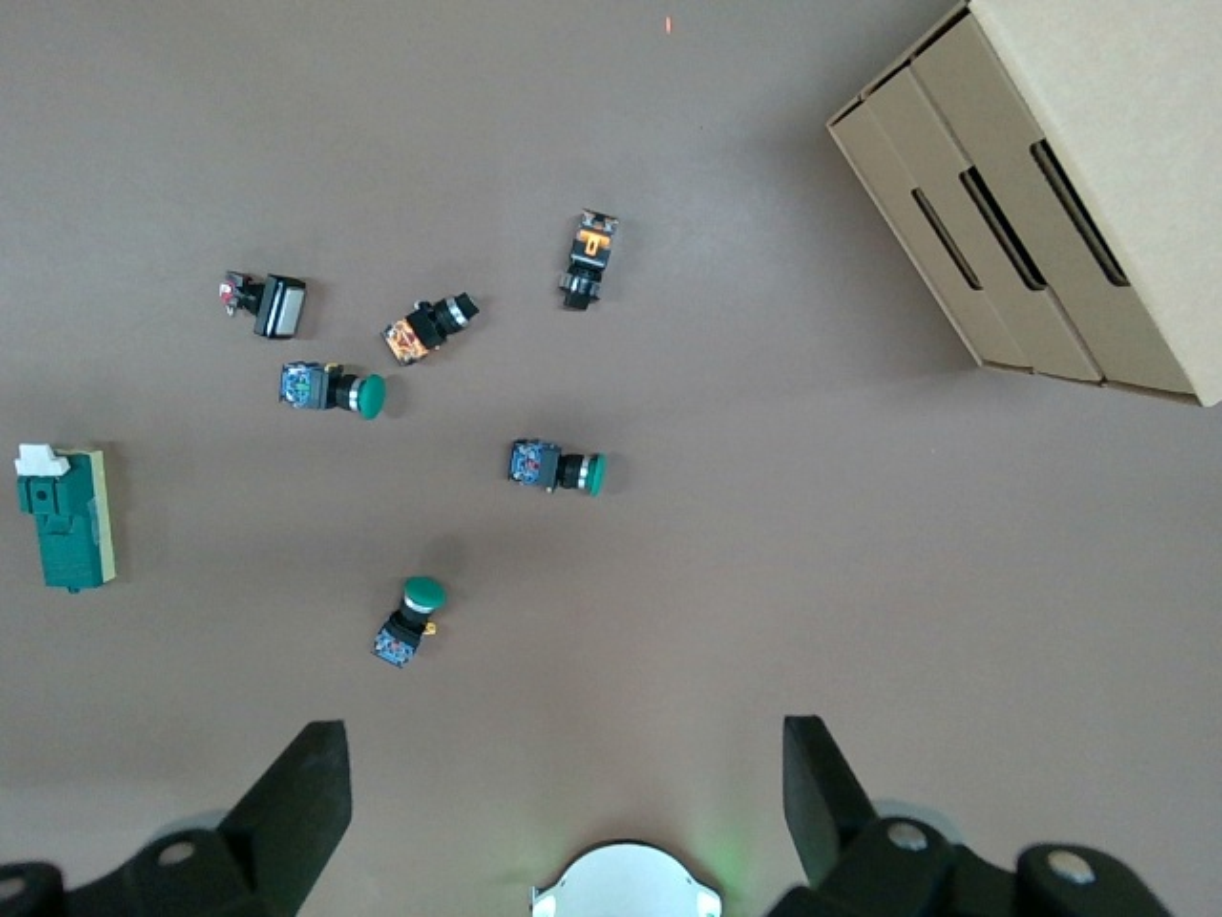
Operator: Range to the load switch, in cm?
Robot: 61.9 centimeters
Operator: So how long's the load switch, in cm?
Robot: 12.5 centimeters
